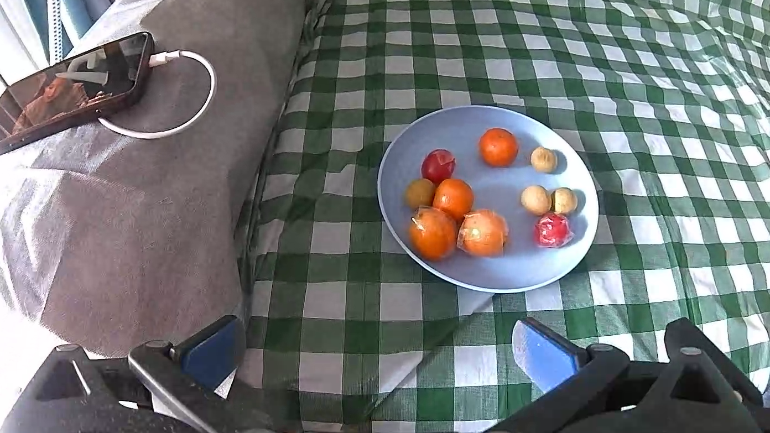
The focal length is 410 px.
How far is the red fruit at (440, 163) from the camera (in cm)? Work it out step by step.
Physical size ~ 3.1 cm
Endpoints: (430, 180), (448, 151)
Apparent size = sqrt((448 - 430)**2 + (180 - 151)**2) = 34 px
Depth = focal length * physical size / apparent size = 410 * 3.1 / 34 = 37.4 cm
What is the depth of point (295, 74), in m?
0.46
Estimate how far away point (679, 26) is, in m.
0.49
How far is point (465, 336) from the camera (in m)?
0.30
